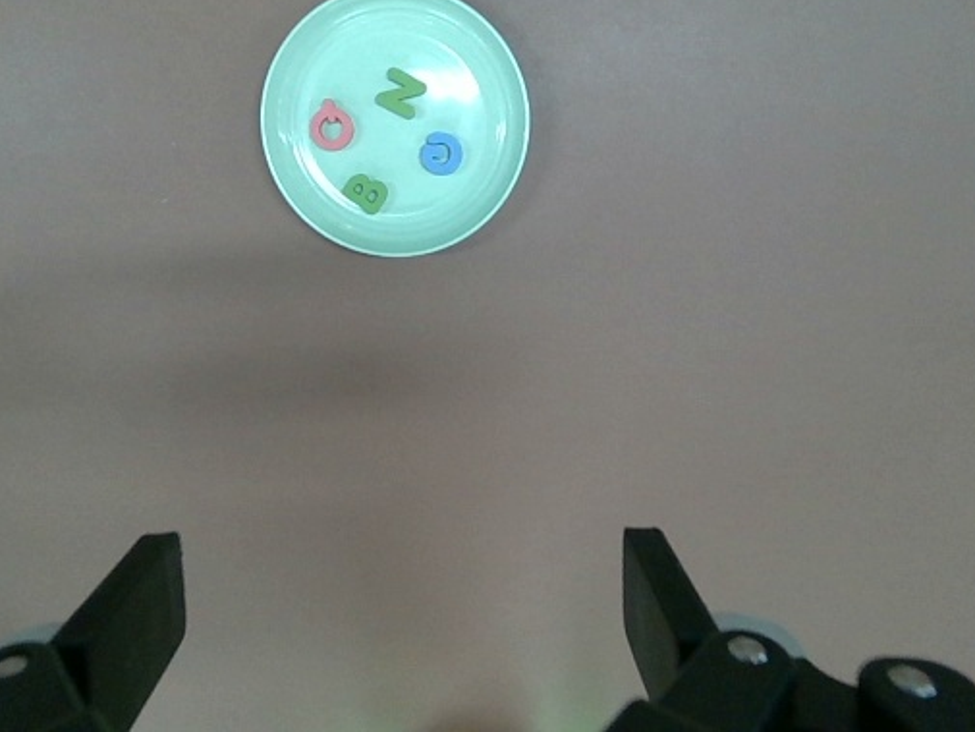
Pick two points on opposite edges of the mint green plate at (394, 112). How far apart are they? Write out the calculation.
Physical span ≈ 19.7 cm
Edges: (261, 119), (528, 119)
Span in pixels = 528 - 261 = 267 px
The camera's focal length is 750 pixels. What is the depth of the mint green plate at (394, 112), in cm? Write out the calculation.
Distance from the camera = focal length × physical span / span in pixels = 750 × 19.7 / 267 = 55.3 cm
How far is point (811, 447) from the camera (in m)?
0.611
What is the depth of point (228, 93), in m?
0.573
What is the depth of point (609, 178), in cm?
57.7
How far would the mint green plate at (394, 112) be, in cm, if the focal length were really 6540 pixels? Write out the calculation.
Distance from the camera = focal length × physical span / span in pixels = 6540 × 19.7 / 267 = 482.5 cm
